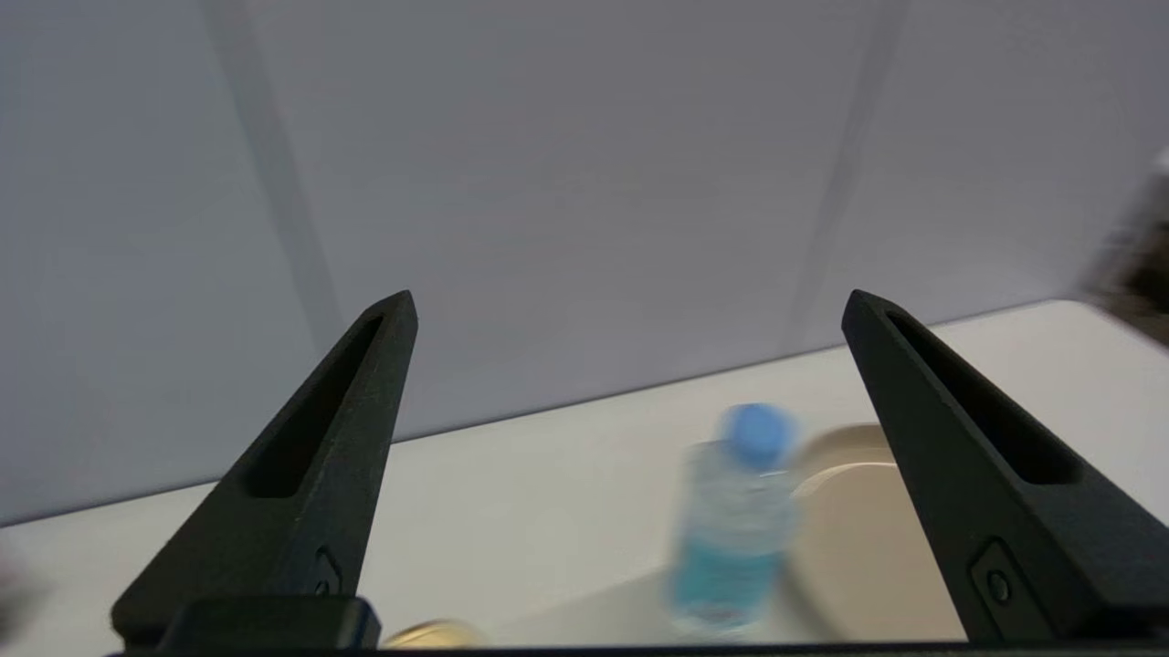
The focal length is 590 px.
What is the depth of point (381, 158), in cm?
35.3
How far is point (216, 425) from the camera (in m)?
0.439
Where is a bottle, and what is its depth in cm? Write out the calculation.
Pixel: (741, 507)
Endpoints: (683, 511), (793, 530)
Size in the image = √((793 - 683)² + (530 - 511)²) = 112 px
Actual size ≈ 5.7 cm
Distance from the camera = focal length · actual size / size in the image = 590 · 5.7 / 112 = 30.0 cm
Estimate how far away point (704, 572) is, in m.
0.325
